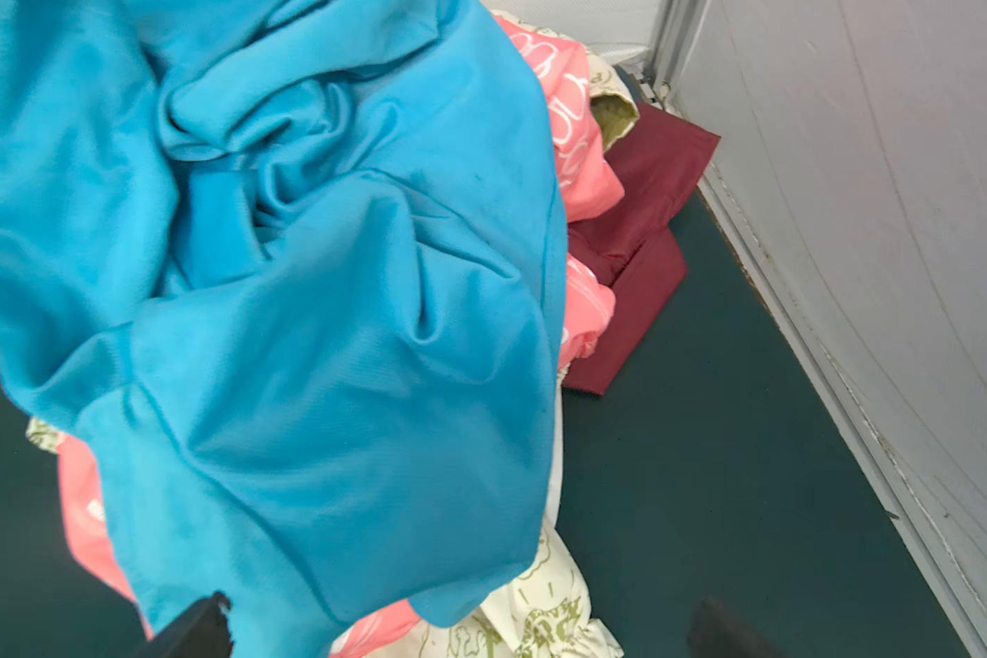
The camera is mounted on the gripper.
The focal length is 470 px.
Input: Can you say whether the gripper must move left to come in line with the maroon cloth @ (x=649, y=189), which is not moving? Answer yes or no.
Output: No.
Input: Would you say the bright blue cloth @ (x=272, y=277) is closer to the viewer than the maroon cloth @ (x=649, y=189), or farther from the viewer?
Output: closer
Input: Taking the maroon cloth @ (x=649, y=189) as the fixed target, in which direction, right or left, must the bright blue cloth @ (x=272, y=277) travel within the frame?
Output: right
